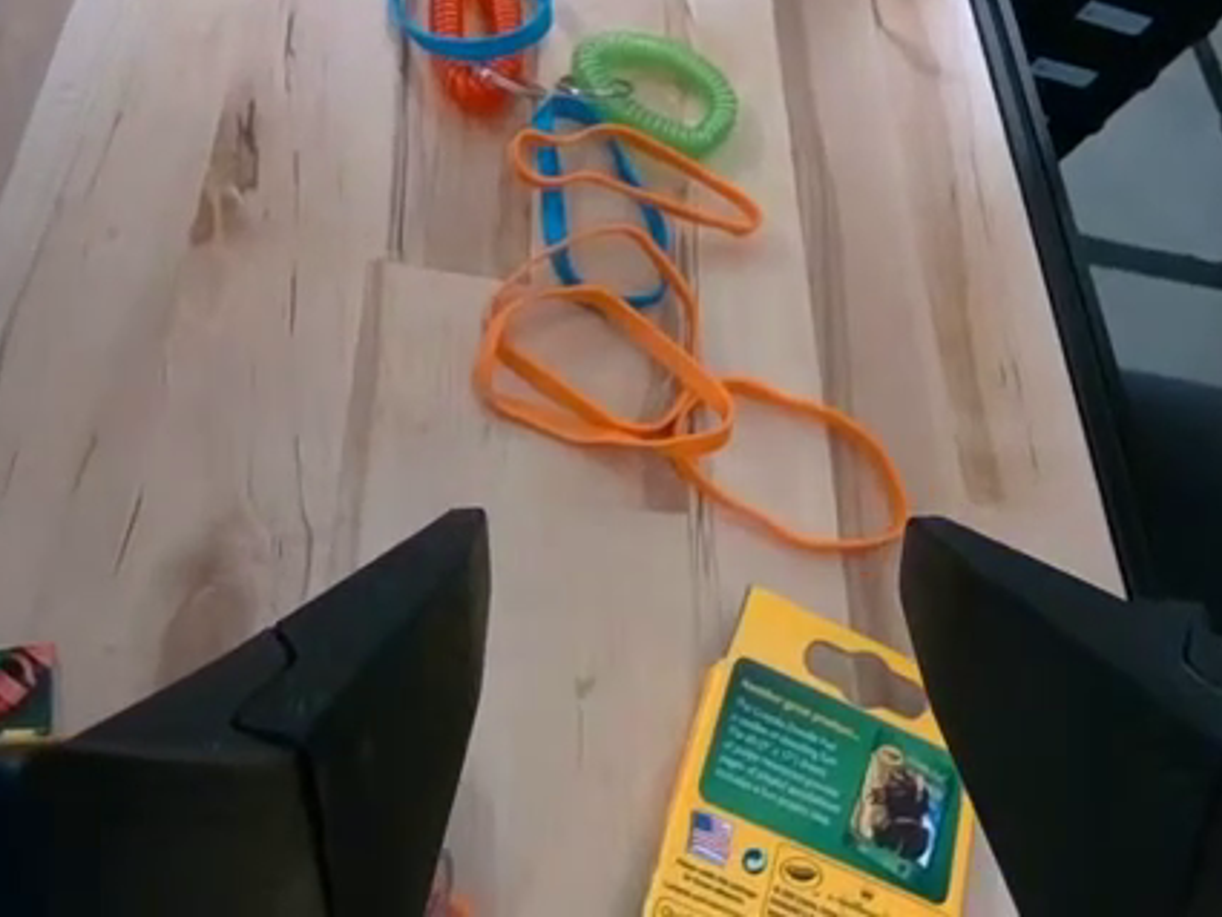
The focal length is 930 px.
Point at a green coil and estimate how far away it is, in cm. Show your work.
Pixel: (616, 53)
Endpoints: (575, 49), (734, 123)
Size in the image = √((734 − 575)² + (123 − 49)²) = 175 px
Actual size ≈ 5.6 cm
Depth = focal length × actual size / size in the image = 930 × 5.6 / 175 = 29.8 cm
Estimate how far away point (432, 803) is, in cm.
8.5
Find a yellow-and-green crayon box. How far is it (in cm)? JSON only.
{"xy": [820, 820], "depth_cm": 20.7}
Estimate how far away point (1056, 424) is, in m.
0.295
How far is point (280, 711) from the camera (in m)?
0.063
